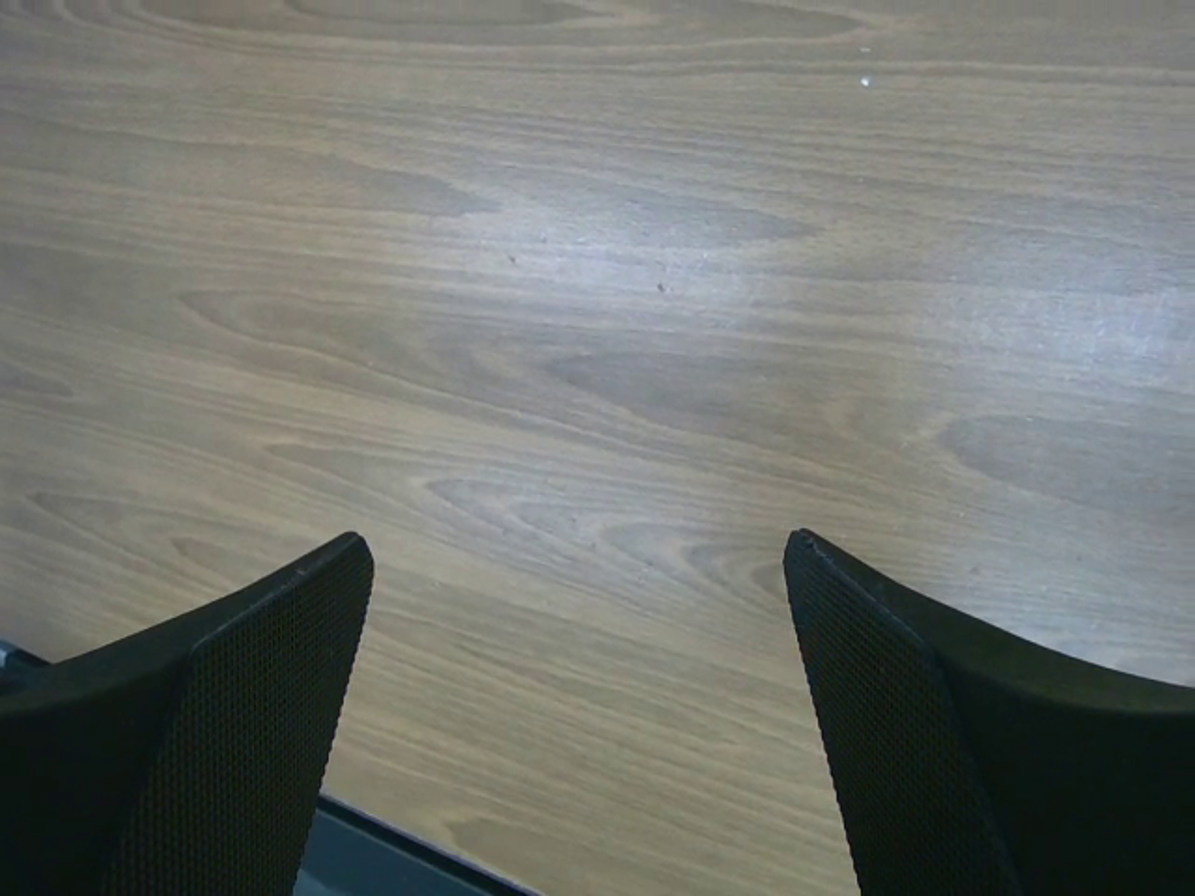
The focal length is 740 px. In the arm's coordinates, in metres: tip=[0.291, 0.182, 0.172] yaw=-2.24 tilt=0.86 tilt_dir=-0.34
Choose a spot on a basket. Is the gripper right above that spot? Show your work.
Basket: at (383, 861)
Going straight down, the gripper lands at: (725, 471)
Offset right in the picture: about -0.183 m
Offset up in the picture: about -0.211 m
Picture right, in the arm's axes = (cos(yaw), sin(yaw)) = (cos(-2.24), sin(-2.24)) = (-0.620, -0.784)
Picture up, in the arm's axes = (-sin(yaw), cos(yaw)) = (0.784, -0.620)
Move = offset right * picture right + offset up * picture up = -0.183 * (-0.620, -0.784) + (-0.211) * (0.784, -0.620) = (-0.052, 0.274) m
Goal = tip + move = (0.291, 0.182) + (-0.052, 0.274) = (0.239, 0.456) m
Distance to move = sqrt((-0.052)^2 + 0.274^2) = 0.279 m
Lined up (within 0.02 m)? 0.279 >= 0.02, so no
